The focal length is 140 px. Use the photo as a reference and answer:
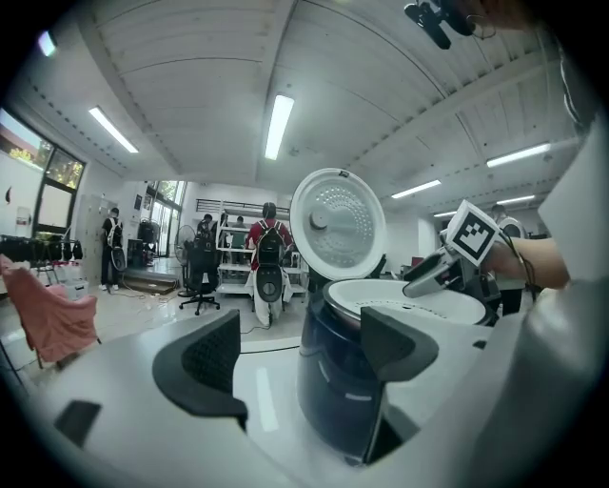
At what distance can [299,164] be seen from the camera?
2.899m

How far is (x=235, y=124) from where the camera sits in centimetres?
167.6

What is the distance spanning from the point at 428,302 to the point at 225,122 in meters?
2.700

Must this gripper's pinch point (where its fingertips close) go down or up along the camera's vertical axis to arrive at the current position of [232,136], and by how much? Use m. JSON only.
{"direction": "up", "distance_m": 1.776}

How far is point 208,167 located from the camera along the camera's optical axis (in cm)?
275.0

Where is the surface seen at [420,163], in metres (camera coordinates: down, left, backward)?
(-1.583, -2.400, -2.236)

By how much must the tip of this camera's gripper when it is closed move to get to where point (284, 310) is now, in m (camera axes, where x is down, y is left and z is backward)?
(1.187, 0.324, -2.291)

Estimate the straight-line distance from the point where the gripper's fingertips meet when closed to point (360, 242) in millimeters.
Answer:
274

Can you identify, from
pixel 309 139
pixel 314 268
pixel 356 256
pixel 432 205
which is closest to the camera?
pixel 314 268

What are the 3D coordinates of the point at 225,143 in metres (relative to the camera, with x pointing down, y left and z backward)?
(-1.717, 1.351, -2.067)

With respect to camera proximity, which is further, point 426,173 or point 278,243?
point 426,173

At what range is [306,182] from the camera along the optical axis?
0.964 feet

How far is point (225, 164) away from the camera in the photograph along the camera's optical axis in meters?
2.702

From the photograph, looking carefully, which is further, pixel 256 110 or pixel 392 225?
pixel 392 225

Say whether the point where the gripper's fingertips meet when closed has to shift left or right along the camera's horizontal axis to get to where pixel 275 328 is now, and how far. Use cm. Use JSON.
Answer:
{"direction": "left", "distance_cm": 38.3}

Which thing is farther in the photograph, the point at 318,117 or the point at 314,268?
the point at 318,117

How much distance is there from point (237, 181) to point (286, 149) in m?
1.598

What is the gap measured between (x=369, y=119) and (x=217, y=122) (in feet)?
7.268

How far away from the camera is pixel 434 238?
4571mm

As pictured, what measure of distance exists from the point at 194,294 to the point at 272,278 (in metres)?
2.010

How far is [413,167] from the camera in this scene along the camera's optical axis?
2.420m

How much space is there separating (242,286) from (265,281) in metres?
1.733

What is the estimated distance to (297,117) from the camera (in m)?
1.664

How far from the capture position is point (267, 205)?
187.1 centimetres

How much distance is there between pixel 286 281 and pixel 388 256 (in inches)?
173.13

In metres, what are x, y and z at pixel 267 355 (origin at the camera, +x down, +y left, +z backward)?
(0.303, 0.091, -0.312)

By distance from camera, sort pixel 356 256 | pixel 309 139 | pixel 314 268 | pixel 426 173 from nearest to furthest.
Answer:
1. pixel 314 268
2. pixel 356 256
3. pixel 309 139
4. pixel 426 173
